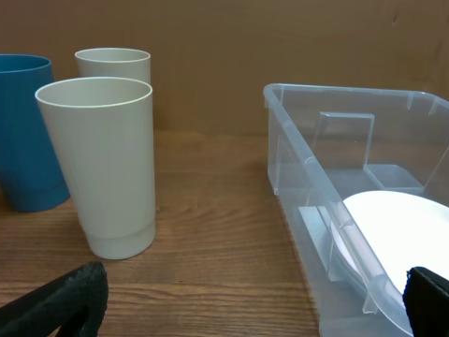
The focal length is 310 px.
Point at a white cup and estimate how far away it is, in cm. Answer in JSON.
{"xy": [95, 108], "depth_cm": 22.3}
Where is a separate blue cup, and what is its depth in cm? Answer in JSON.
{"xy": [0, 79], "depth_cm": 27.8}
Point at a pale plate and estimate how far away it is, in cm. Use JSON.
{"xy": [420, 234], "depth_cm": 35.0}
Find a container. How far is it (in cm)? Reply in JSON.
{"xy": [360, 140], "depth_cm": 49.5}
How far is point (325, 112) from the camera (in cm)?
46.5
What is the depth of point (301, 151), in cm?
26.3
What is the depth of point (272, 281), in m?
0.304
